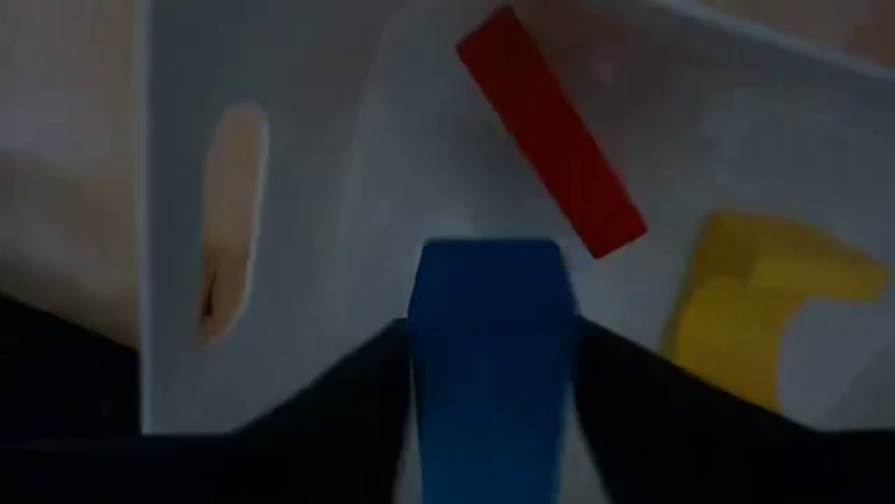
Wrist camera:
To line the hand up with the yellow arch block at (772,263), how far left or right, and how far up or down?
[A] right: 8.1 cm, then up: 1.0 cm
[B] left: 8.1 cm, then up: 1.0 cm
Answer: A
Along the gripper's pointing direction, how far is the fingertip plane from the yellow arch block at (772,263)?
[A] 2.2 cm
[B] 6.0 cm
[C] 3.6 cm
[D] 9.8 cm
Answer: A
